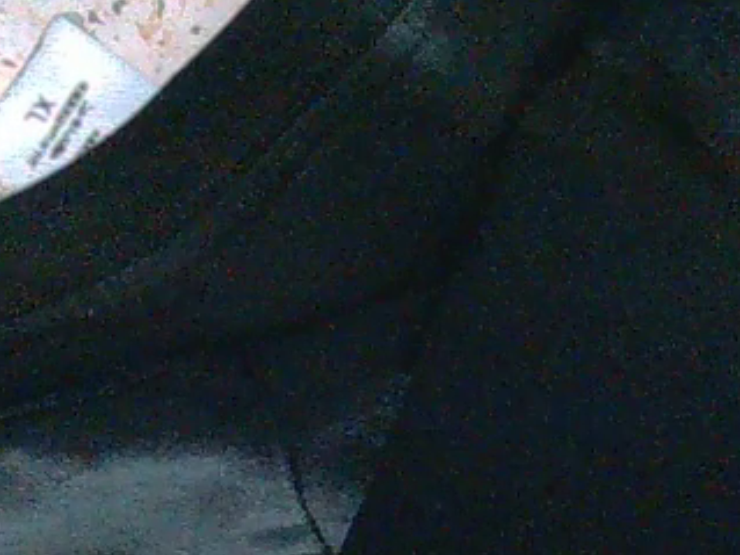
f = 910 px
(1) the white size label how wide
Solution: I'd estimate 1.7 cm.
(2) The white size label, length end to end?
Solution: My estimate is 3.0 cm.
